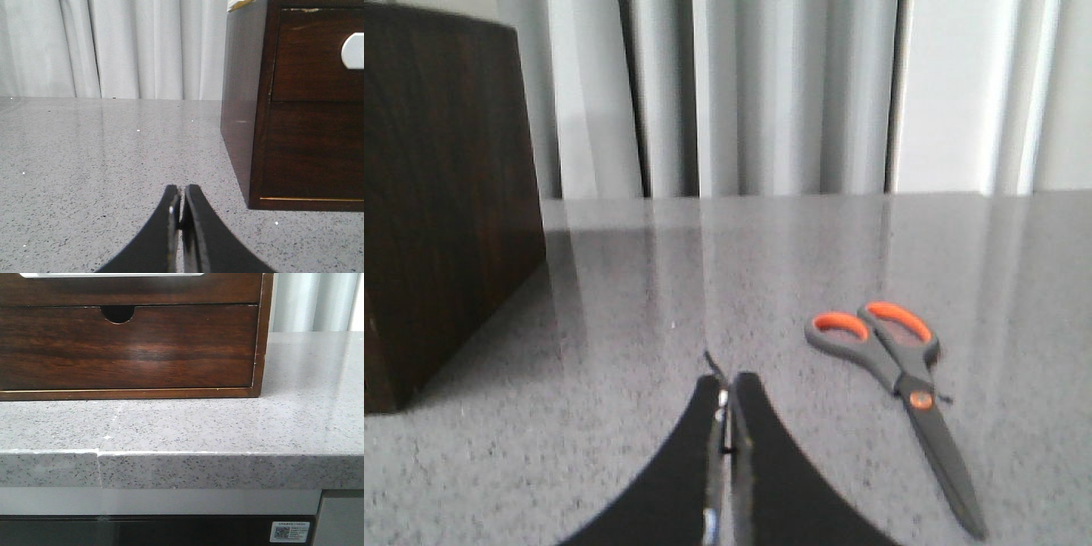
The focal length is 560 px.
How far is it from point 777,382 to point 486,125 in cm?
26.9

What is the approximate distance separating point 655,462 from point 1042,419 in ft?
0.860

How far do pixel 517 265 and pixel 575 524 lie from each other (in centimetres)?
27.4

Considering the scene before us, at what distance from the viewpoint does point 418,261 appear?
0.311m

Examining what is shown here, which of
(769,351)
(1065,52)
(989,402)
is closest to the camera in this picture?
(989,402)

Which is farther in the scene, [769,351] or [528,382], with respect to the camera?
[769,351]

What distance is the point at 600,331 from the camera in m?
0.381

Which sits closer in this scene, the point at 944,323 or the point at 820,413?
the point at 820,413

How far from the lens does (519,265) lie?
1.505 ft

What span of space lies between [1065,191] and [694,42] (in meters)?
0.514

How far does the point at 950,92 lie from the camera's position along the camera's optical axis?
70.2 centimetres

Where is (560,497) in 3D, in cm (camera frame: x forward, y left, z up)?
(23.6, 7.2, -10.0)

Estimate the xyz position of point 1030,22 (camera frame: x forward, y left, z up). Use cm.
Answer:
(65.7, -34.8, 27.8)

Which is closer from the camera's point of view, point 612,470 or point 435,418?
point 612,470

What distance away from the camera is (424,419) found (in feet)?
0.947

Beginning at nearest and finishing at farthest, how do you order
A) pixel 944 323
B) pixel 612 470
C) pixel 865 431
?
1. pixel 612 470
2. pixel 865 431
3. pixel 944 323

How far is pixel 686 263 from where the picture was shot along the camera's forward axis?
0.511 meters

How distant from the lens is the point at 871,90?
2.313 feet

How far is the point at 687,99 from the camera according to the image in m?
0.727

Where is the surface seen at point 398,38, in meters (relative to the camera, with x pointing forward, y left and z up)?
(0.288, 0.171, 0.114)

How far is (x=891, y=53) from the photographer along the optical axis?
0.696 metres

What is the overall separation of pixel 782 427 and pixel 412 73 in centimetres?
30.5

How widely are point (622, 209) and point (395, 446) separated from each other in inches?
17.98
